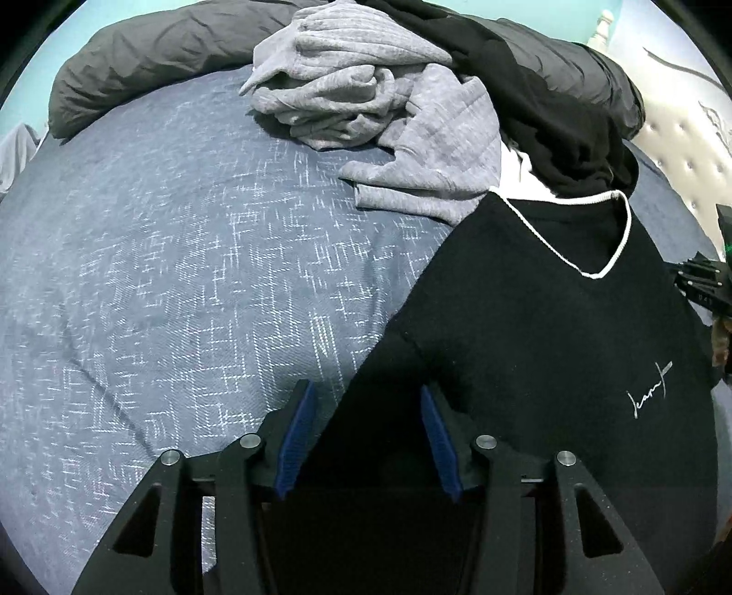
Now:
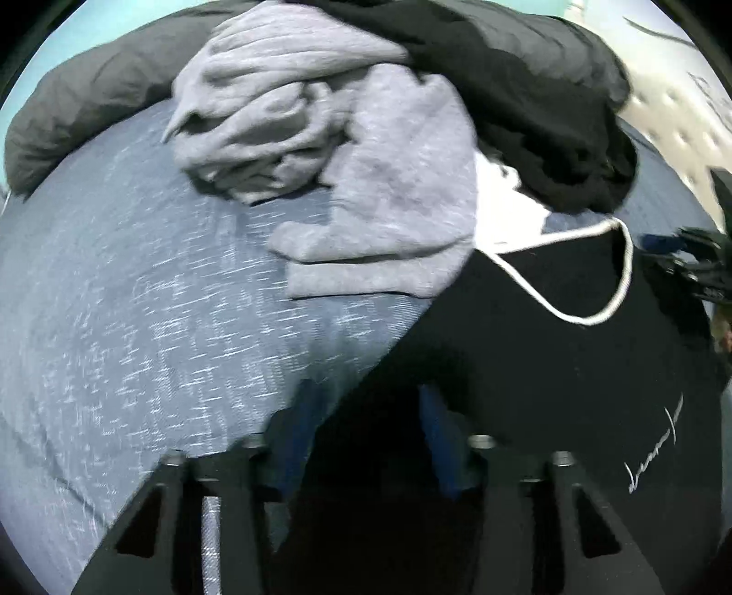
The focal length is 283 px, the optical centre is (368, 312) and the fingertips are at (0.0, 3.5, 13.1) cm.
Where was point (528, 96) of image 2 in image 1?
[542, 102]
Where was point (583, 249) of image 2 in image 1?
[586, 214]
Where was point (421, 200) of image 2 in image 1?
[459, 159]
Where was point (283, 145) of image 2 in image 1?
[358, 106]
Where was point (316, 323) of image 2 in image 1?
[378, 225]
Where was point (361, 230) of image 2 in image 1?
[417, 169]
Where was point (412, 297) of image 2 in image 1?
[448, 225]
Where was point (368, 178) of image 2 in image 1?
[423, 137]
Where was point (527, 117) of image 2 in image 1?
[540, 117]
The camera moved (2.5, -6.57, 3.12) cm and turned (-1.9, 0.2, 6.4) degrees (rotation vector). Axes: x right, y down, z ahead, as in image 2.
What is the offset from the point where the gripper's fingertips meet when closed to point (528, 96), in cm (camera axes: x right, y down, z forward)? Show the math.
In image 1: (542, 102)
Lens distortion: too large to triangulate
Depth: about 14.5 cm
Right of the camera: about 12.6 cm
Down from the camera: about -17.0 cm
From the fingertips = (right, down, depth) - fingertips = (12.6, -17.0, 14.5) - (0.0, 3.5, 13.1) = (12.6, -20.5, 1.4) cm
Between the fingers? no
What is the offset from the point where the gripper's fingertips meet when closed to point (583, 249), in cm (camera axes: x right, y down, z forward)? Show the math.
In image 1: (586, 214)
Lens distortion: too large to triangulate
Depth: about 17.7 cm
Right of the camera: about 17.6 cm
Down from the camera: about -5.2 cm
From the fingertips = (right, down, depth) - fingertips = (17.6, -5.2, 17.7) - (0.0, 3.5, 13.1) = (17.6, -8.7, 4.6) cm
Between the fingers? no
